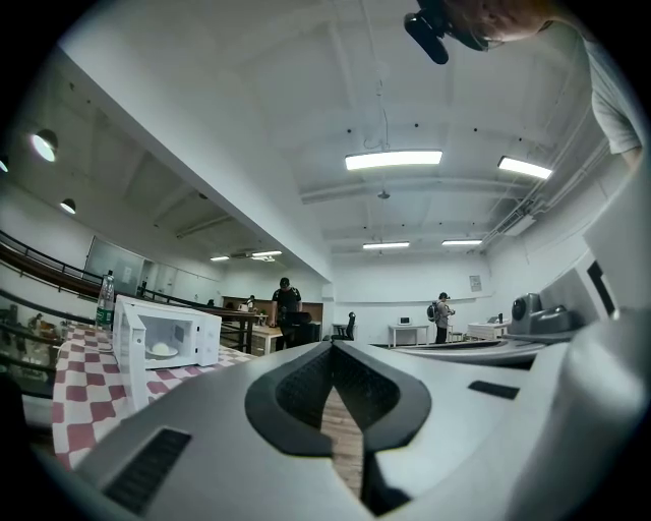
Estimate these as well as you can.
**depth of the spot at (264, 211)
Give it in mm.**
~2107 mm

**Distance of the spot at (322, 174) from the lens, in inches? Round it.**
~109 in

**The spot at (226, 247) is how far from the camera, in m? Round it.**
~5.15 m

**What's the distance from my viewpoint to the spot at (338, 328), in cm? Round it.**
~442 cm

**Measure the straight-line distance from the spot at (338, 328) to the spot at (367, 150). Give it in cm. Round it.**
~448 cm

